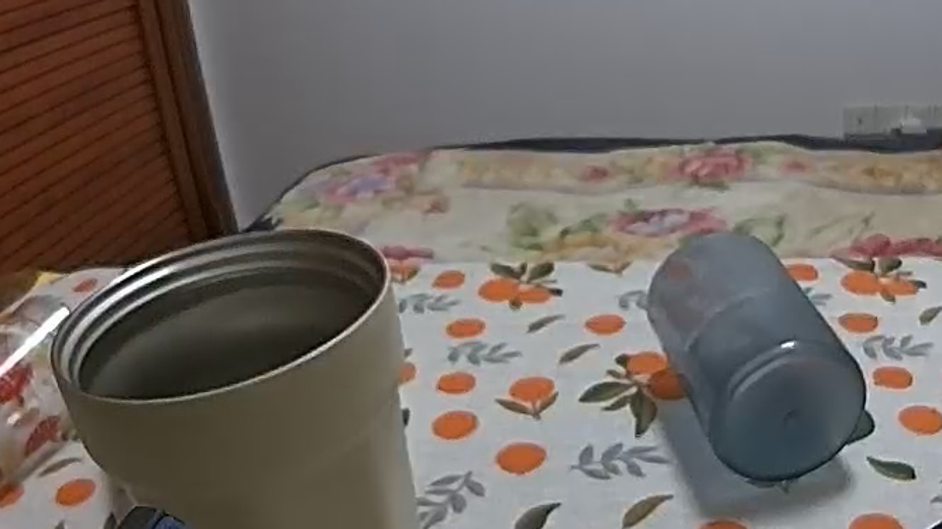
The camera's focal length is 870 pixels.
From the blue translucent cup seen at <763, 370> to the floral blanket seen at <719, 193> it is 41 inches.
The range from the camera to the floral blanket seen at <719, 193> is 52 inches.
